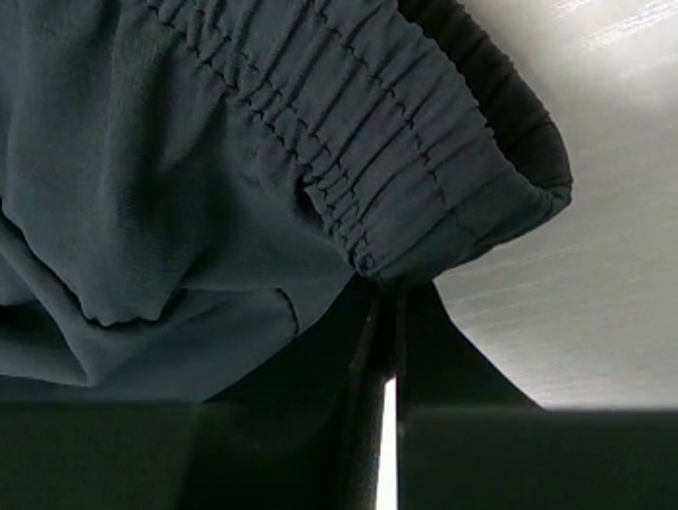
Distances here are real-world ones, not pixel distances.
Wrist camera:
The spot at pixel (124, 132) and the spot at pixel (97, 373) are 7.6 centimeters apart.
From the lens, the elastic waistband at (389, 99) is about 12.3 centimeters away.
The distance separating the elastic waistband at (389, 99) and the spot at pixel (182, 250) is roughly 6.3 centimeters.
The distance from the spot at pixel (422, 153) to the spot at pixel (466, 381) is 4.8 centimeters.
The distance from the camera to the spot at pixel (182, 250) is 16.5 centimeters.
